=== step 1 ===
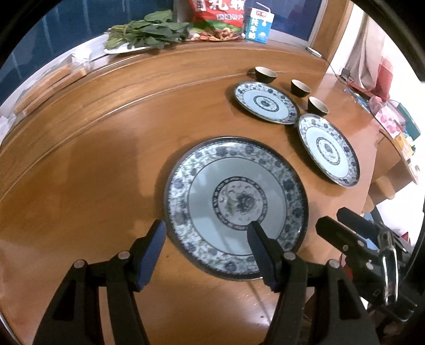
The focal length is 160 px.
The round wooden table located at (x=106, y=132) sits 22.5 cm from the camera.
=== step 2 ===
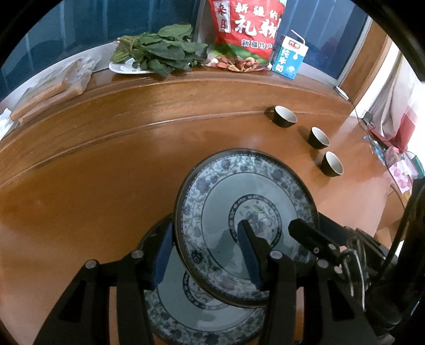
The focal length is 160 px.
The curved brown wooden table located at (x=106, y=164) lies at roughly 21.5 cm from the camera.
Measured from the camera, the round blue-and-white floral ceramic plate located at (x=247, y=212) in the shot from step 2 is 14.6 cm away.
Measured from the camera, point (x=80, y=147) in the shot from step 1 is 20.8 cm away.
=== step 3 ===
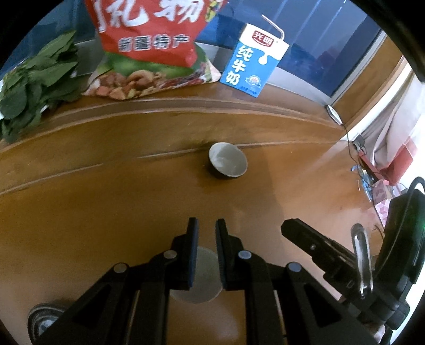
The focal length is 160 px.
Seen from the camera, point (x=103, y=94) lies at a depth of 12.7 cm.
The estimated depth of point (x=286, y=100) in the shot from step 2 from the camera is 33.4 cm.
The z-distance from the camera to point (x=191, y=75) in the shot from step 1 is 28.3 cm.
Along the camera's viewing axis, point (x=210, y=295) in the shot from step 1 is 14.0 cm out.
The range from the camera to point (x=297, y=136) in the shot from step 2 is 33.1 cm.
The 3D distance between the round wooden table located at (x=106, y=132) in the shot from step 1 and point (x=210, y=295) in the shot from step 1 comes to 27.6 cm.
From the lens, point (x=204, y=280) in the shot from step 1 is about 14.7 cm away.
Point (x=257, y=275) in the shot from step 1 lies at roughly 13.6 cm from the camera.
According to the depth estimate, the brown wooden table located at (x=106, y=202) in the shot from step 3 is 17.6 cm from the camera.
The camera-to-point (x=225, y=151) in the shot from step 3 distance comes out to 24.5 cm.
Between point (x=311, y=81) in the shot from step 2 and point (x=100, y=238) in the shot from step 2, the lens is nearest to point (x=100, y=238) in the shot from step 2.
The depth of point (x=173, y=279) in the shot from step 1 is 14.5 cm.
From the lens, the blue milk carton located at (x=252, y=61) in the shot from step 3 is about 17.4 cm away.
